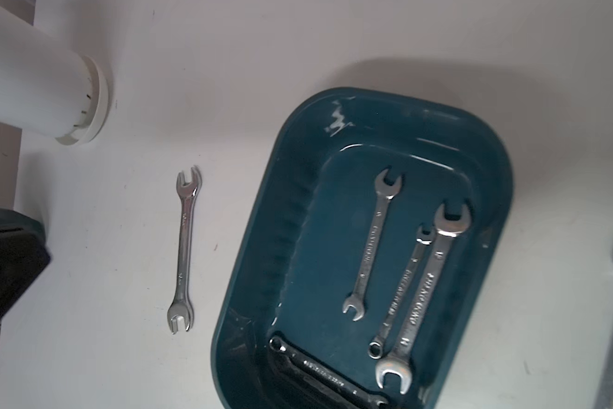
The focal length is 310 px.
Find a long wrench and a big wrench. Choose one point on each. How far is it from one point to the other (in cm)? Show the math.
Long wrench: at (425, 237), depth ≈ 24.9 cm
Big wrench: at (385, 191), depth ≈ 26.4 cm
Gap across the image ≈ 4.7 cm
Depth gap = 26.4 - 24.9 = 1.5 cm
Total distance = √(gap across the image² + depth gap²) = √(4.7² + 1.5²) = 4.9 cm
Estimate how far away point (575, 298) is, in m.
0.21
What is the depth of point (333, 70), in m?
0.29
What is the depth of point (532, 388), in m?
0.22
